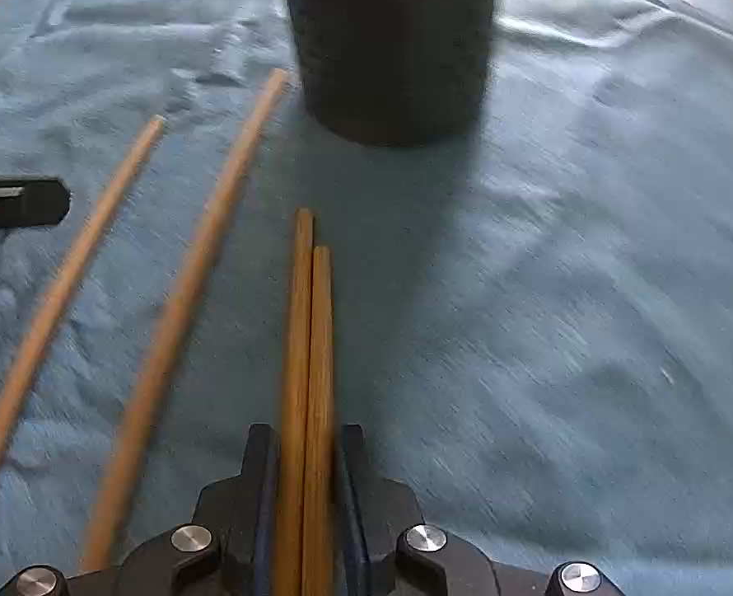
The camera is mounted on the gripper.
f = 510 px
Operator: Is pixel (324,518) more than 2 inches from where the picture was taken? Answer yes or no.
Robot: yes
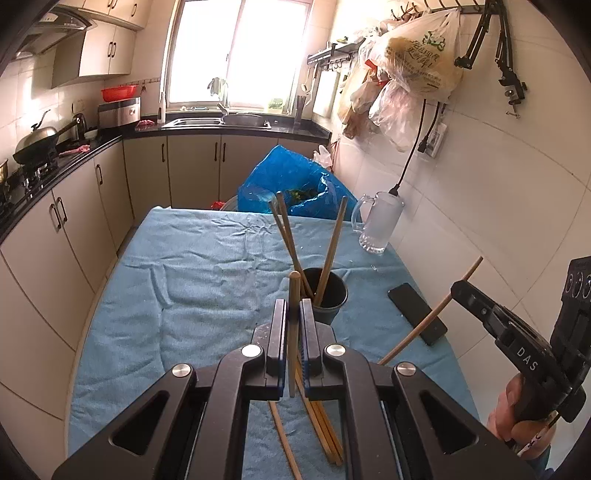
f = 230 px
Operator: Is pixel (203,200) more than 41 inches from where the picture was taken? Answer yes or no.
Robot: yes
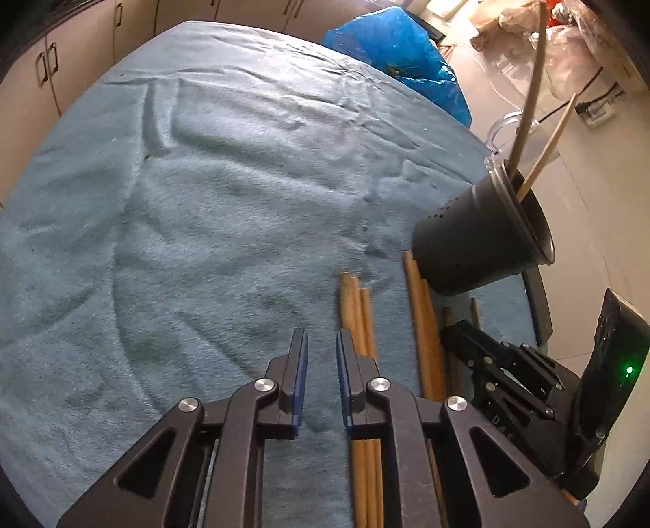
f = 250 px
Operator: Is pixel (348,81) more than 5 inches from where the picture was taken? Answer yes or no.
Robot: yes
